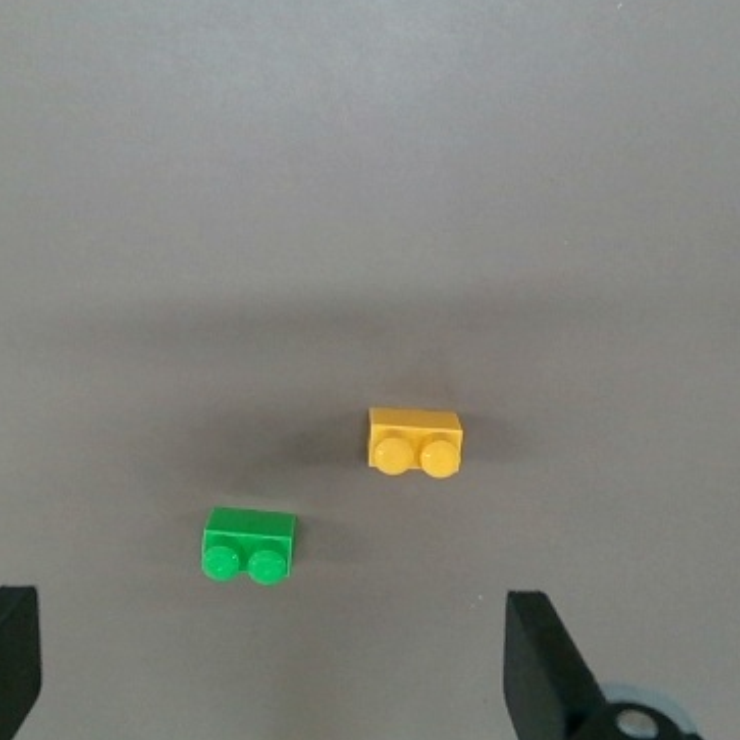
**Tool tip moves 72 cm along its heading. Still short of the yellow block afterwards?**
No

**The green brick: still ahead of the fingertips after they advance 82 cm in the direction they face?**
No

**Is the green brick leftwards compared to the claw?**
Yes

**Operator question: is the yellow block to the gripper's left in this view?**
No

